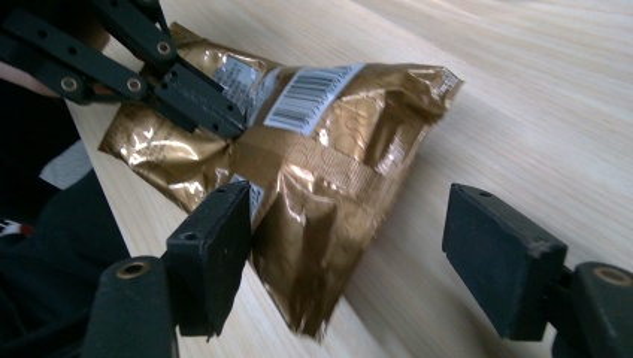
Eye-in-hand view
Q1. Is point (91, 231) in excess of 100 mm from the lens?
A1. Yes.

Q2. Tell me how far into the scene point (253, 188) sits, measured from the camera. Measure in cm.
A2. About 11.3 cm from the camera.

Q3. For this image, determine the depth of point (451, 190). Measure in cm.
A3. Around 9.0 cm.

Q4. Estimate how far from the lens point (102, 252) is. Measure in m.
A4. 0.275 m from the camera.

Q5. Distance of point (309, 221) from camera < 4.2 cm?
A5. No.

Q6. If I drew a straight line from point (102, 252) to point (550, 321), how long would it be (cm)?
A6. My estimate is 31.3 cm.

